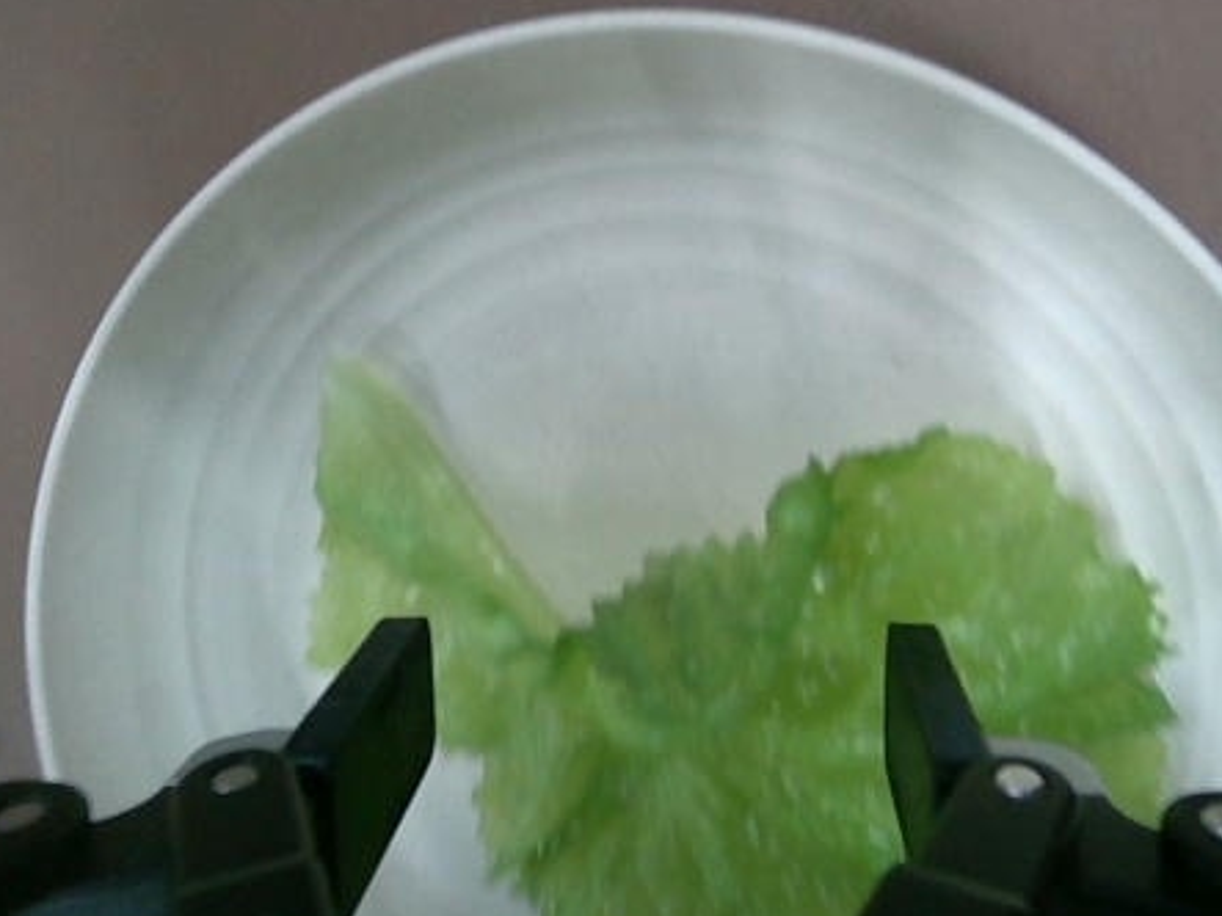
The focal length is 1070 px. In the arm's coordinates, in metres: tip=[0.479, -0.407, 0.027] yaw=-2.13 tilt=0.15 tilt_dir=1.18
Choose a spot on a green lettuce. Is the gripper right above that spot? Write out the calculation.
Green lettuce: pixel (770, 707)
Where the gripper would land: (674, 663)
Gap right in the image ≈ 0.016 m
Gap up in the image ≈ -0.007 m
Image right, in the arm's axes = (cos(yaw), sin(yaw)) = (cos(-2.13), sin(-2.13)) = (-0.531, -0.848)
Image up, in the arm's axes = (-sin(yaw), cos(yaw)) = (0.848, -0.531)
Move = gap right × image right + gap up × image up = 0.016 × (-0.531, -0.848) + (-0.007) × (0.848, -0.531) = (-0.014, -0.010) m
New position = tip + move = (0.479, -0.407) + (-0.014, -0.010) = (0.465, -0.417) m
Length of the move = √((-0.014)² + (-0.010)²) = 0.017 m
Lined up (within 0.02 m)? 0.017 < 0.02, so yes
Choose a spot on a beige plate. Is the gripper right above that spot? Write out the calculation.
Beige plate: pixel (663, 180)
Where the gripper would land: (674, 663)
Gap right in the image ≈ 0.000 m
Gap up in the image ≈ 0.080 m
Image right, in the arm's axes = (cos(yaw), sin(yaw)) = (cos(-2.13), sin(-2.13)) = (-0.531, -0.848)
Image up, in the arm's axes = (-sin(yaw), cos(yaw)) = (0.848, -0.531)
Move = gap right × image right + gap up × image up = 0.000 × (-0.531, -0.848) + 0.080 × (0.848, -0.531) = (0.068, -0.042) m
New position = tip + move = (0.479, -0.407) + (0.068, -0.042) = (0.547, -0.449) m
Length of the move = √(0.068² + (-0.042)²) = 0.080 m
Lined up (within 0.02 m)? 0.080 ≥ 0.02, so no
